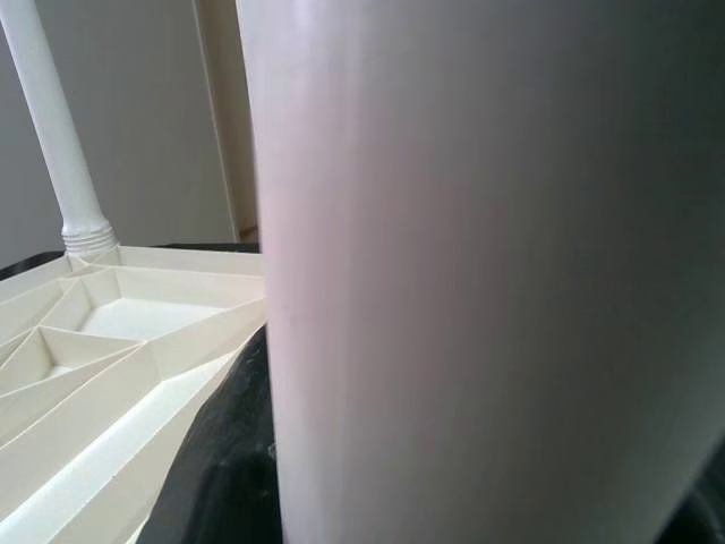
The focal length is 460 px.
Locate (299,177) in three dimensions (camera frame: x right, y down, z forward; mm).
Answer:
(-8, -12, 62)

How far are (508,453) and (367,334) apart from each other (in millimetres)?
25

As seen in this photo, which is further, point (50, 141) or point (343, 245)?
point (50, 141)

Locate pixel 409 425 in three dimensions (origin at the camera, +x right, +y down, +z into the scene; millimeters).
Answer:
(7, 22, 64)

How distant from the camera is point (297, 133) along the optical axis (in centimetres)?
6.5

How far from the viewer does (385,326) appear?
0.062 m

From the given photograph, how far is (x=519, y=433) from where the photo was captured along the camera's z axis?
0.062 meters

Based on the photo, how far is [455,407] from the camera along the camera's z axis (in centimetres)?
6.2

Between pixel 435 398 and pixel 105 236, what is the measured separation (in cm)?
45.8

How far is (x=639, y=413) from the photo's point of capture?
6.1cm

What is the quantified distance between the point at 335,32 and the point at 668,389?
62 mm

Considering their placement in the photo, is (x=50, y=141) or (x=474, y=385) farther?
(x=50, y=141)

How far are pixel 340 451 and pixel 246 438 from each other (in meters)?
0.014

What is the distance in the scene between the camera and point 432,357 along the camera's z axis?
6.1 centimetres

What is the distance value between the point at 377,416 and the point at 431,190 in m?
0.032

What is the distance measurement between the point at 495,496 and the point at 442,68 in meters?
0.058

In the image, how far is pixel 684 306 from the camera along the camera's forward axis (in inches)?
2.22

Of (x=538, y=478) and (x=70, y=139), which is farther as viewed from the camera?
(x=70, y=139)

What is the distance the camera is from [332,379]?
66mm

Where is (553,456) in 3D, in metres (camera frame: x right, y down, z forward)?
(0.027, 0.026, 0.063)

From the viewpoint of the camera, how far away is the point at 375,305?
0.061m
